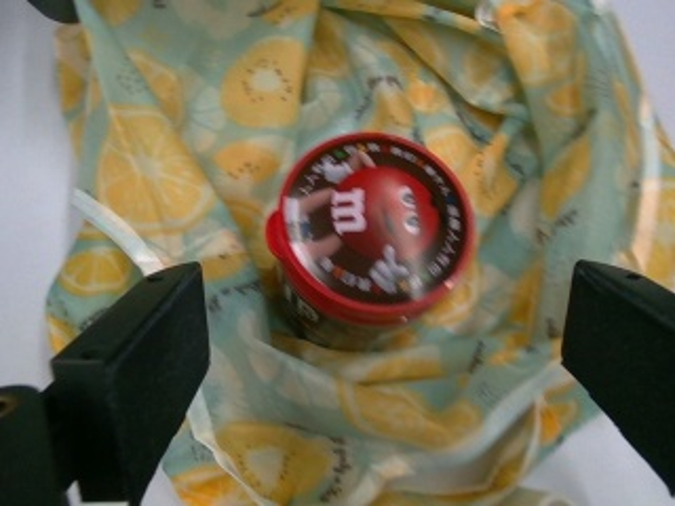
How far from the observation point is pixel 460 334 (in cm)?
20.6

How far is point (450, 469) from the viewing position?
149mm

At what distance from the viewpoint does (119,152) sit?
16.8cm

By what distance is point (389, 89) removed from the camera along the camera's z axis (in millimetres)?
231

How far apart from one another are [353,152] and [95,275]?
99mm

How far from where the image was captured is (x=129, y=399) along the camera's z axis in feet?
0.219

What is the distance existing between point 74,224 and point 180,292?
0.501ft

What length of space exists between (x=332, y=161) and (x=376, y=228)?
0.090 ft

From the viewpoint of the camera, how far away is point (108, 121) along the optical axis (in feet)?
0.560

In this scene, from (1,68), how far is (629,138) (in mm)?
296

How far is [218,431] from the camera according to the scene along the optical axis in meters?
0.161

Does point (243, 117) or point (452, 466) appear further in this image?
point (243, 117)

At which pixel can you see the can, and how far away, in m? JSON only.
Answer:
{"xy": [372, 226], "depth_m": 0.141}

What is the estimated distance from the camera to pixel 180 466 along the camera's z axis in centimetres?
16.6

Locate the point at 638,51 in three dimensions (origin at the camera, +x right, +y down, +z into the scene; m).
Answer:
(0.200, -0.134, 0.298)

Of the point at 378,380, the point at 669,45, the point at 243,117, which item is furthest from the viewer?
the point at 669,45

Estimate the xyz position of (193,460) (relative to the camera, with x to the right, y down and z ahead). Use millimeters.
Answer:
(-52, 74, 164)

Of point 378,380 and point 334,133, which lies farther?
point 334,133
